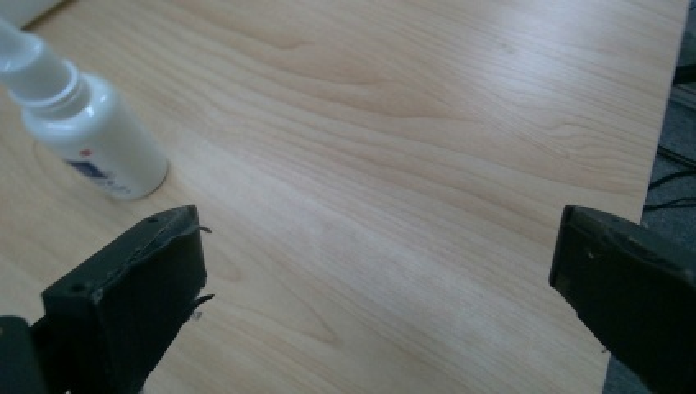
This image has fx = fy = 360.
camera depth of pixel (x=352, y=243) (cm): 15.9
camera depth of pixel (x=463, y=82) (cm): 20.2
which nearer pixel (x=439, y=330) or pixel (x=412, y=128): pixel (x=439, y=330)
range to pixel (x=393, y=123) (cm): 18.8
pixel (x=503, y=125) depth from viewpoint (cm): 19.1
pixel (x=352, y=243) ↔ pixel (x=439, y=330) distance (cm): 5.1
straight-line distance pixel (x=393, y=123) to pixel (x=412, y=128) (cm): 1.1
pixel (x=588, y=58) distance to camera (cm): 21.7
